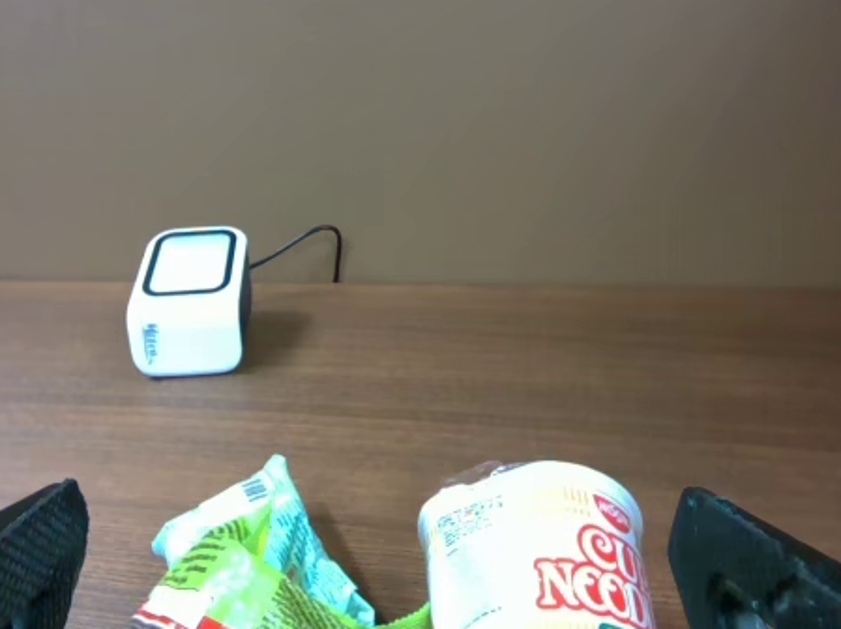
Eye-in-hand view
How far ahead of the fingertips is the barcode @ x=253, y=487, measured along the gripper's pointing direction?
Only counting the approach direction, the barcode @ x=253, y=487 is forward of the fingertip plane by 6.6 inches.
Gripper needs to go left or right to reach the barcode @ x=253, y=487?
To reach the barcode @ x=253, y=487, the hand has to go left.
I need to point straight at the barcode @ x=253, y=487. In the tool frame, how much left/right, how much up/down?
The alignment correction needed for the barcode @ x=253, y=487 in the gripper's own frame is 2.6 inches to the left and 5.9 inches down.
